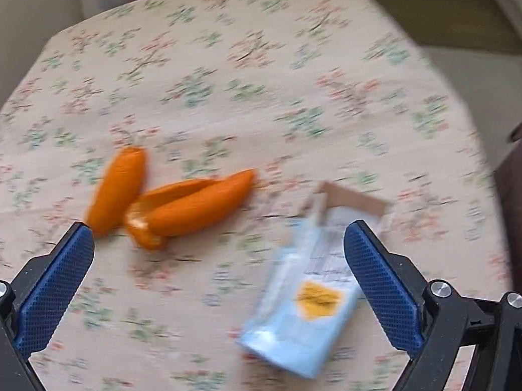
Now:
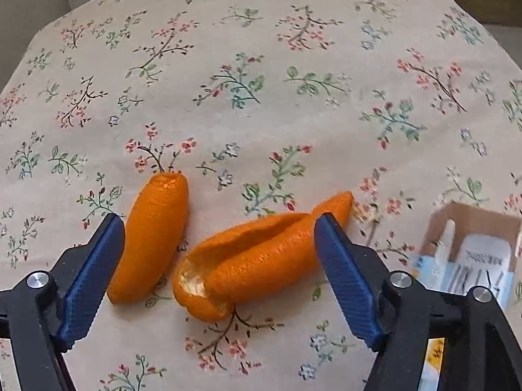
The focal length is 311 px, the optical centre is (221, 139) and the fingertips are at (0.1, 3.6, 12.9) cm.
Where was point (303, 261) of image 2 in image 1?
[213, 213]
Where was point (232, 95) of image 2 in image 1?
[188, 98]
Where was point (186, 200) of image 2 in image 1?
[144, 168]
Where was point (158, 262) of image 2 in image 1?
[119, 209]
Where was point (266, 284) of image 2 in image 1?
[186, 227]
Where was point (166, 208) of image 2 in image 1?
[129, 171]
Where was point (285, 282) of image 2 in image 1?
[198, 226]
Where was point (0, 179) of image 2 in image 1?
[13, 150]
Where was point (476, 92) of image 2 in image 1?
[386, 105]
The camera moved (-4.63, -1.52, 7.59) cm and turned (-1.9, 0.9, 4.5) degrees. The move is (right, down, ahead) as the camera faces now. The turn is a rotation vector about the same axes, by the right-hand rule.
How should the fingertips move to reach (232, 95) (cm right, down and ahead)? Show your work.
Same point in image 1: (188, 98)
Lens distortion: small
Corrected for the turn = (188, 98) rotated by (1.9, -0.9, -4.5) degrees = (179, 90)
Disparity in x = 179 − 232 = -53 px
Pixels from centre = 179 − 221 = -42 px
Depth = (focal length × move right − pixels from centre × move ahead) ÷ disparity = (311 × (-4.63) − (-42) × 7.59) ÷ (-53) = (-1439.93 − (-318.78)) ÷ (-53) = -1121.15 ÷ (-53) = 21.2 cm
Right of the camera = (x − centre x) × depth ÷ focal length = (232 − 221) × 21.2 ÷ 311 = 0.7 cm
Down from the camera = (y − centre y) × depth ÷ focal length = (95 − 139) × 21.2 ÷ 311 = -3.0 cm
From the fingertips = (right, down, depth) − fingertips = (0.7, -3.0, 21.2) − (0.1, 3.6, 12.9) = (0.6, -6.6, 8.3) cm
If I closed now, would that point be between the fingertips? no
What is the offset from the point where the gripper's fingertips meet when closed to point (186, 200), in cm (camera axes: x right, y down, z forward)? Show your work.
Same point in image 1: (144, 168)
Lens distortion: small
Corrected for the turn = (144, 168) rotated by (1.9, -0.9, -4.5) degrees = (141, 164)
Disparity in x = 141 − 186 = -45 px
Pixels from centre = 141 − 221 = -80 px
Depth = (focal length × move right − pixels from centre × move ahead) ÷ disparity = (311 × (-4.63) − (-80) × 7.59) ÷ (-45) = (-1439.93 − (-607.2)) ÷ (-45) = -832.73 ÷ (-45) = 18.5 cm
Right of the camera = (x − centre x) × depth ÷ focal length = (186 − 221) × 18.5 ÷ 311 = -2.1 cm
Down from the camera = (y − centre y) × depth ÷ focal length = (200 − 139) × 18.5 ÷ 311 = 3.6 cm
From the fingertips = (right, down, depth) − fingertips = (-2.1, 3.6, 18.5) − (0.1, 3.6, 12.9) = (-2.2, 0.0, 5.6) cm
If I closed now, would that point be between the fingertips? no
